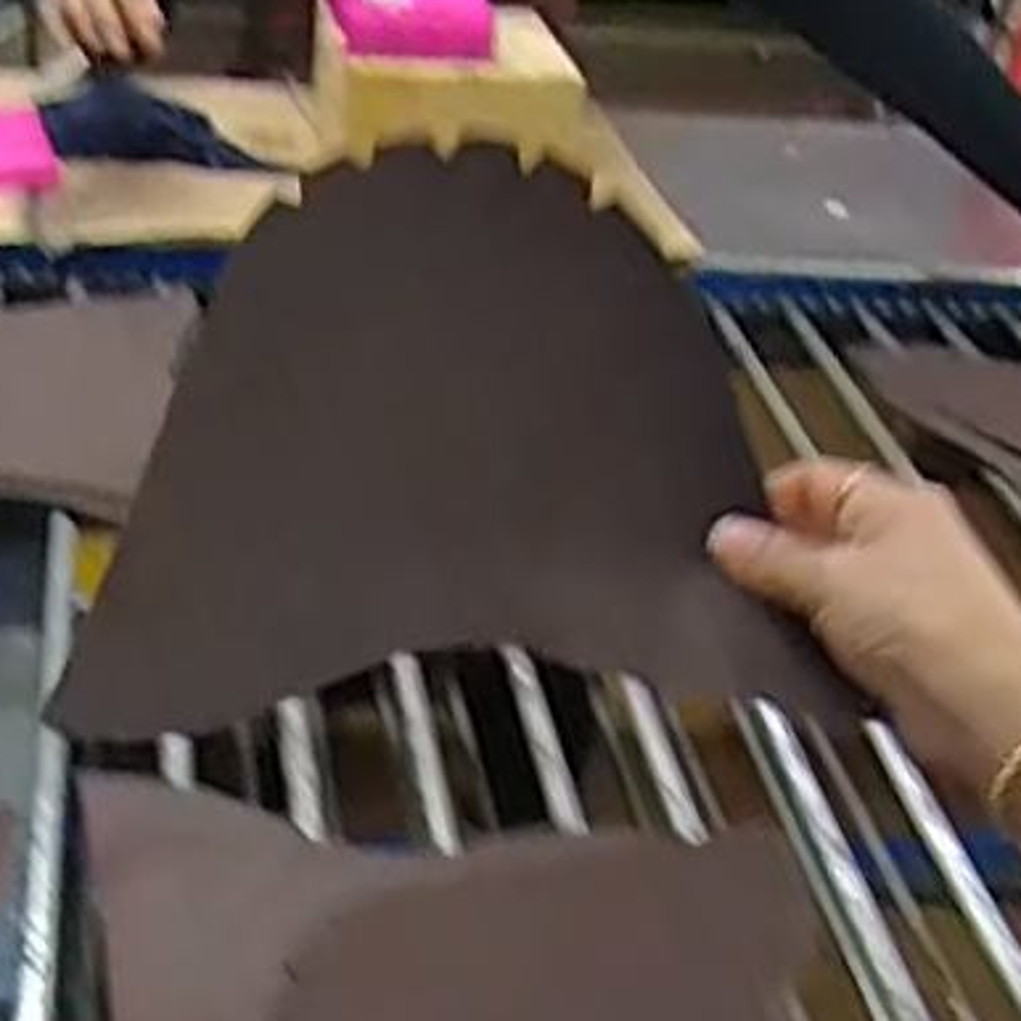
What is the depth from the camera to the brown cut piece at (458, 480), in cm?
51.4
